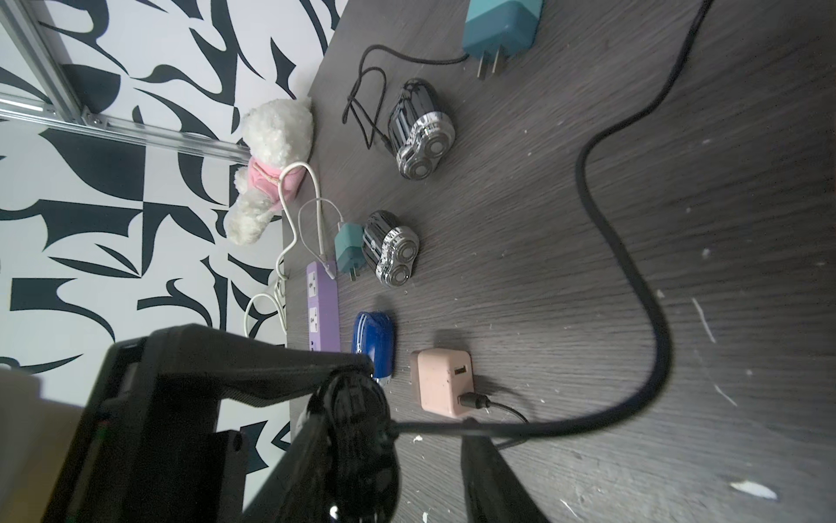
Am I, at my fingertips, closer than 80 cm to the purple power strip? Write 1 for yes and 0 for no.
1
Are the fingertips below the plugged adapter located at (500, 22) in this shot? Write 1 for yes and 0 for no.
1
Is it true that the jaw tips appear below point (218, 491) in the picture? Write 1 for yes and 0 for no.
0
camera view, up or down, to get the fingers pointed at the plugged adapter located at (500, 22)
up
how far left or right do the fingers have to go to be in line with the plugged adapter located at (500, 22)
5.4 cm to the right
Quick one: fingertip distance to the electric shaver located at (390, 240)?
17.5 cm
